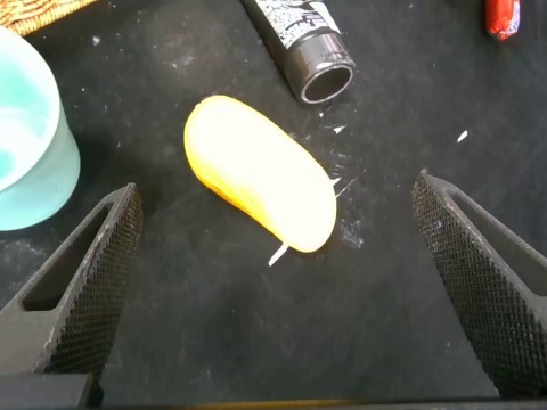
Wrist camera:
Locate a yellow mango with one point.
260,187
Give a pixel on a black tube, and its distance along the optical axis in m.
302,46, 0.26 m
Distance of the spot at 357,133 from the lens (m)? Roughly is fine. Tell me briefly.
I'd say 0.31 m.
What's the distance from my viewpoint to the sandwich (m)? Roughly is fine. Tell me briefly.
This photo doesn't show any sandwich.
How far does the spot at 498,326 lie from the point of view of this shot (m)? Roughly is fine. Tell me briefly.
Maybe 0.09 m.
